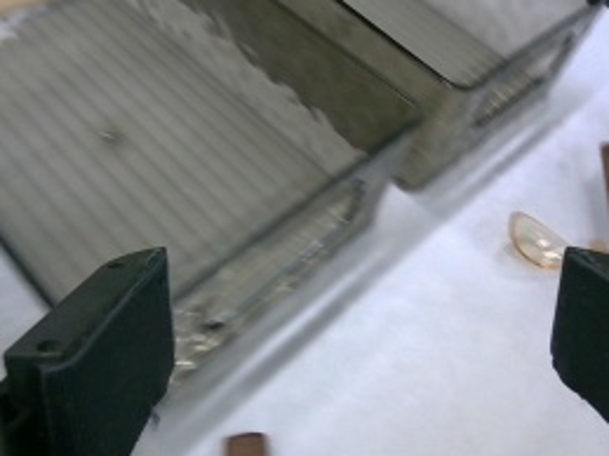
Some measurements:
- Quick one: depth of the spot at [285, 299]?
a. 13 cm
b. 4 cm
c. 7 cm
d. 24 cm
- d. 24 cm
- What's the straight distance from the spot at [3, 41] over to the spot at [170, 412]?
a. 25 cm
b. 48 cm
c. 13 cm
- a. 25 cm
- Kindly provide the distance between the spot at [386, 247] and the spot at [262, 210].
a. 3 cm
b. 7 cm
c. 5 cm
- b. 7 cm
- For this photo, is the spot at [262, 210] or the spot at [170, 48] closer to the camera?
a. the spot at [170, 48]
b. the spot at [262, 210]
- b. the spot at [262, 210]
